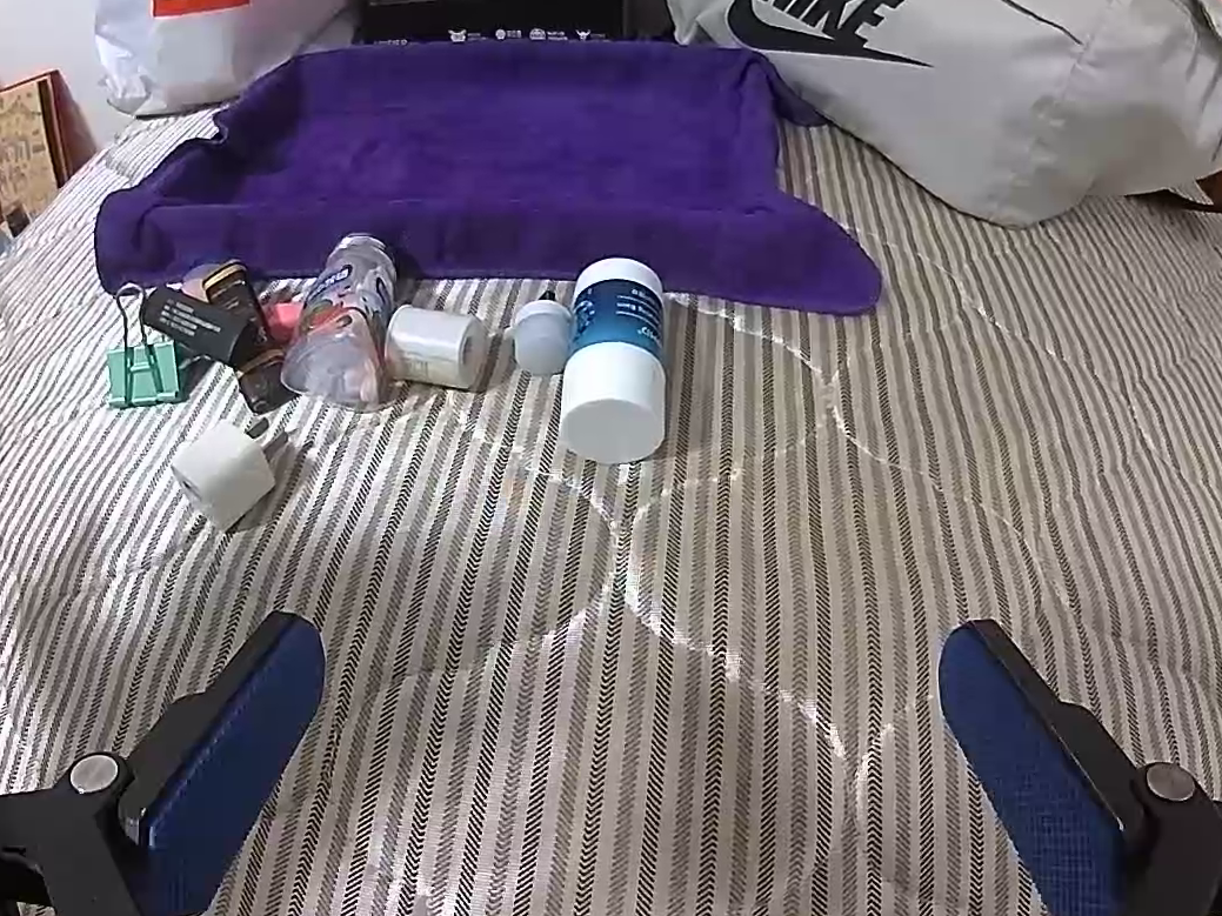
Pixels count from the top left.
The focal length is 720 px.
Prompt: Seen from the camera, which direction should I sweep my arm to get from the small white bottle at (x=615, y=369) over to the white roll at (x=426, y=348): right or left?
Response: left

Prompt: If this shot were printed on clear film and looked at from the back, would the small white bottle at (x=615, y=369) appear on the right or left of the white roll at (x=426, y=348)?
Response: left

